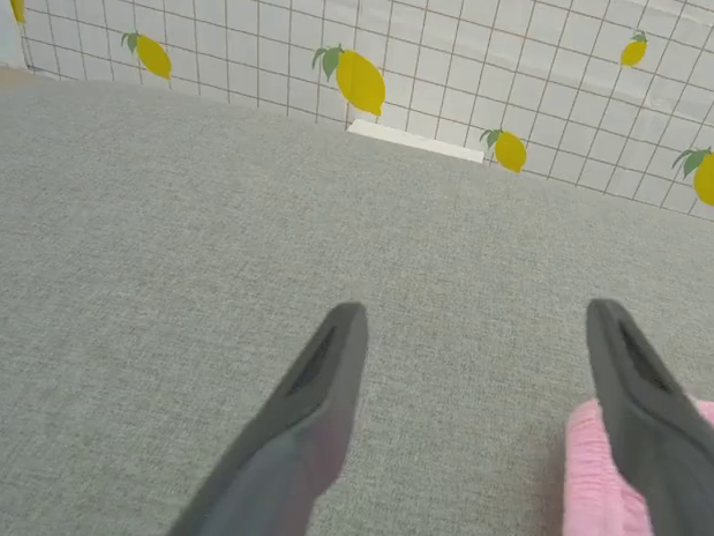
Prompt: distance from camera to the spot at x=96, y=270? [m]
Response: 0.272 m

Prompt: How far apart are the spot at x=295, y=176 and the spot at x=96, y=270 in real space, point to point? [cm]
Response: 12.8 cm

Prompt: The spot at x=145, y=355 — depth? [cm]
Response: 23.4 cm

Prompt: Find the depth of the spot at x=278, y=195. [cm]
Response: 33.5 cm

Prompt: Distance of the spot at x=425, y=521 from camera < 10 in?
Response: yes

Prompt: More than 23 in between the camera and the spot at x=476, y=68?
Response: yes

